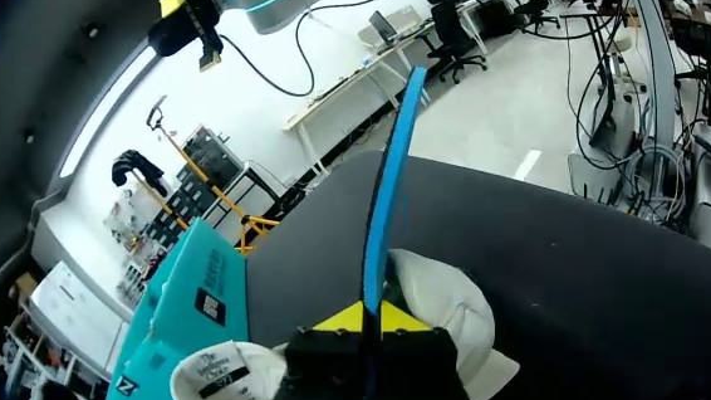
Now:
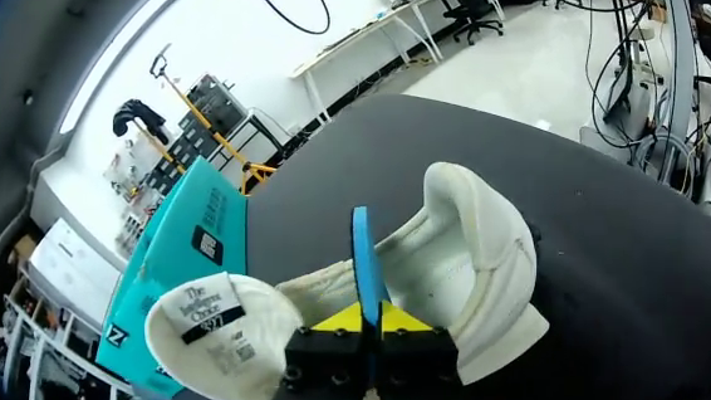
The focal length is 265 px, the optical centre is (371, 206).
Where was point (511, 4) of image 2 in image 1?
[492, 36]
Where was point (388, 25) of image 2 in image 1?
[375, 71]
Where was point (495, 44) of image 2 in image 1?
[480, 79]
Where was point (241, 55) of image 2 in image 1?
[235, 108]
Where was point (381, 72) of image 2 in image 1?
[372, 118]
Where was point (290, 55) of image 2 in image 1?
[281, 110]
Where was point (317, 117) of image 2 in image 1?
[312, 168]
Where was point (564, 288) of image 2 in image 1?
[536, 333]
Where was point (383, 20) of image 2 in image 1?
[370, 67]
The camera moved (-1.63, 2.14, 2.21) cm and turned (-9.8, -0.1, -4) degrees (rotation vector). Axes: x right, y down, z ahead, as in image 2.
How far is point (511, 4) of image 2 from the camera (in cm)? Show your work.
Match in image 1: (492, 36)
Lens distortion: too large to triangulate
Estimated depth ≈ 278.5 cm
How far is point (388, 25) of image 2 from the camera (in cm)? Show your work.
Match in image 1: (375, 71)
Lens distortion: too large to triangulate
Estimated depth ≈ 268.3 cm
